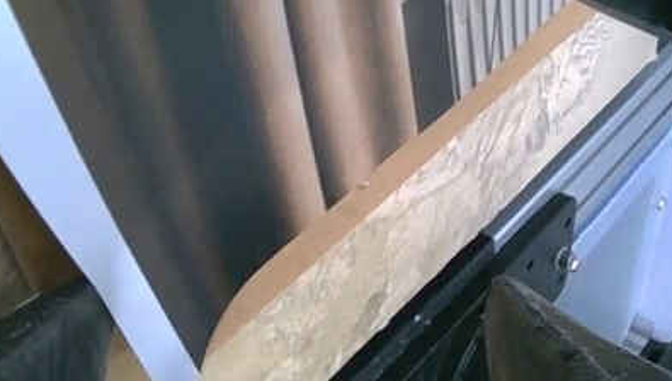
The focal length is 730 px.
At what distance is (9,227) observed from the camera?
0.14 meters

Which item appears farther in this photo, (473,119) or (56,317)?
(473,119)

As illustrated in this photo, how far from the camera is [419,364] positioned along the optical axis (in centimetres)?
30.2

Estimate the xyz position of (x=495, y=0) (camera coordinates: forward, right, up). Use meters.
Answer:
(0.257, 0.057, 0.067)

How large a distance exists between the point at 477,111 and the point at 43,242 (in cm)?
17.6

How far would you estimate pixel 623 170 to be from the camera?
0.46 metres

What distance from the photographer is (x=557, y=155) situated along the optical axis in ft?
1.22

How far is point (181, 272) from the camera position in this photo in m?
0.18

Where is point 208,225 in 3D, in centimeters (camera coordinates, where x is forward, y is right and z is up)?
(18.0, -3.1, -0.8)

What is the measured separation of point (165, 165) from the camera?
6.42 inches

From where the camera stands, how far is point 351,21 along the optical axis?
196 mm

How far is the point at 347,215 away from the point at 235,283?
49mm

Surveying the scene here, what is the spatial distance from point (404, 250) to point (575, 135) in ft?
0.49

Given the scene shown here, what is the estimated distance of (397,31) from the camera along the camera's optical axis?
0.21m

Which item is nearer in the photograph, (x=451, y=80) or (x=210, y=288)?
(x=210, y=288)

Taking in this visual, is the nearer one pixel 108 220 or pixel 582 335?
pixel 582 335

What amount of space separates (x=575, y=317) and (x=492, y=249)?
18.0cm

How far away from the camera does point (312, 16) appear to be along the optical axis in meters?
0.18

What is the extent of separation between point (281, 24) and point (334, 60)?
2.5 cm

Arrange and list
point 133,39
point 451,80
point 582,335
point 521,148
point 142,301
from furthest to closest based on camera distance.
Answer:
point 521,148 → point 451,80 → point 142,301 → point 133,39 → point 582,335

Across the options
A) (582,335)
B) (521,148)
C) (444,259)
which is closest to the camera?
(582,335)

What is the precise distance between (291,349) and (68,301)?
12.2cm

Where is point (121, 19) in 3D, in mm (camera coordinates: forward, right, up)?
(141, -42, 33)
